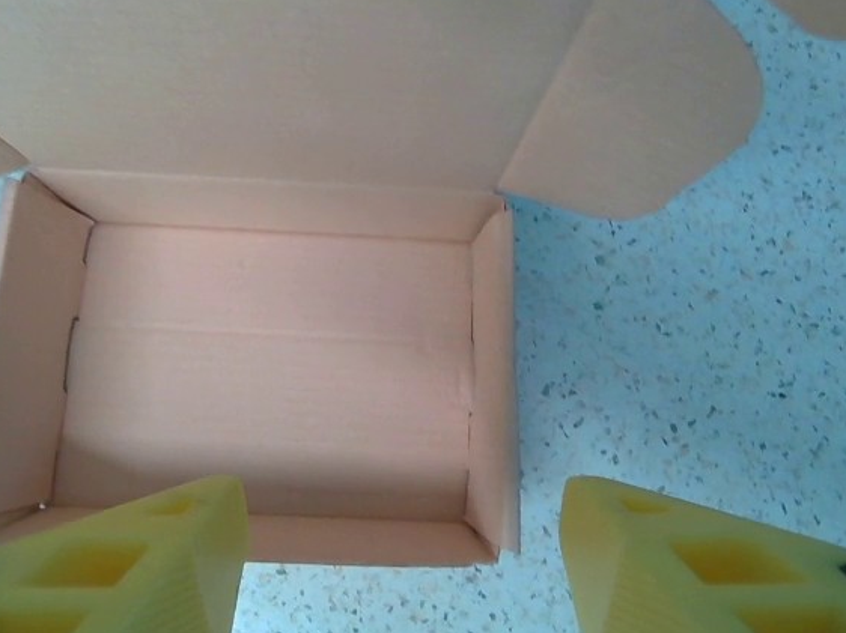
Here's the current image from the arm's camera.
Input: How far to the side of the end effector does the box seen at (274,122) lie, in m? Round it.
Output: About 0.03m left, I think.
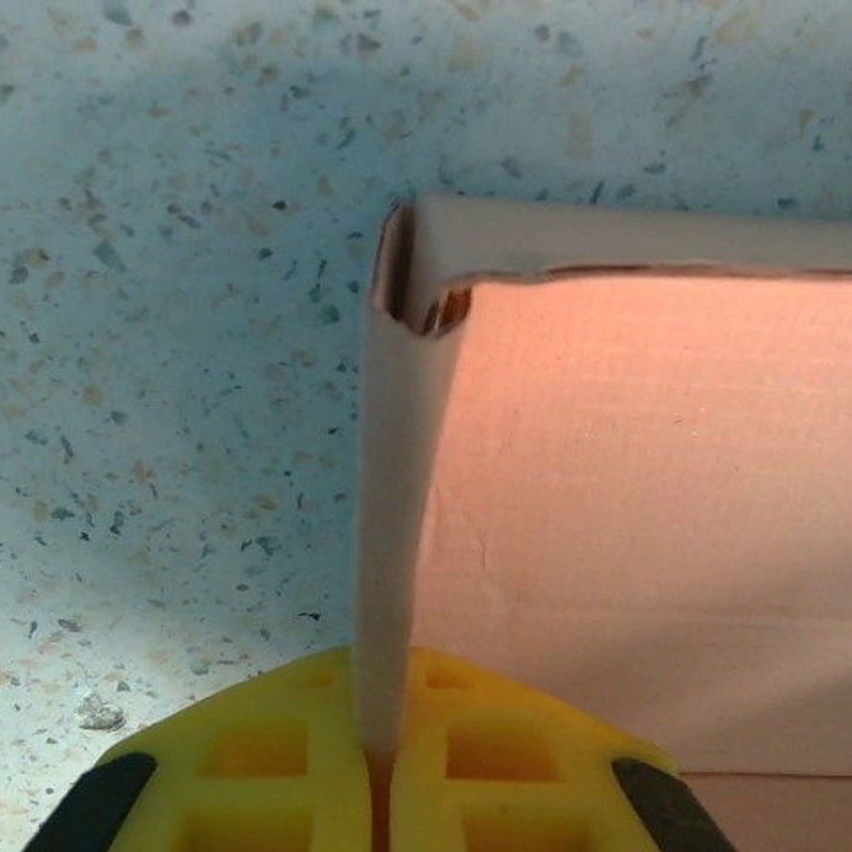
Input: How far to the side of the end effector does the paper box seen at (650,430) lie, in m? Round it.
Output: About 0.04m right, I think.
